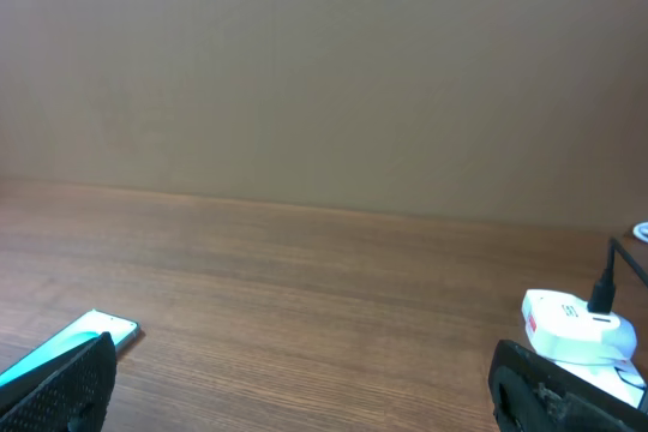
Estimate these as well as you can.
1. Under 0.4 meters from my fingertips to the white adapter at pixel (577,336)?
yes
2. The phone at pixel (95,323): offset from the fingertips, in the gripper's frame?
0.205 meters left, 0.182 meters down, 0.226 meters forward
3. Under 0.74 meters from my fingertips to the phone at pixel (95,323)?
yes
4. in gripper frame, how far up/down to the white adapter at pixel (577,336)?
0.134 meters down
